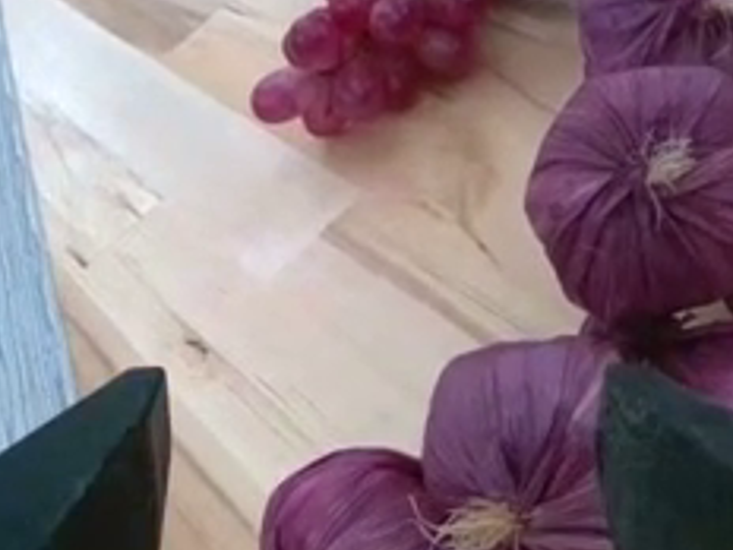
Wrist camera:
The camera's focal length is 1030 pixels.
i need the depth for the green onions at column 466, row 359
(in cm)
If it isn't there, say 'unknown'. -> unknown
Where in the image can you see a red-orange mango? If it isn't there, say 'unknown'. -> unknown
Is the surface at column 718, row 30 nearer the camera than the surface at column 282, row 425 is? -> Yes.
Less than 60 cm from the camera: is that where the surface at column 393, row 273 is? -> Yes.
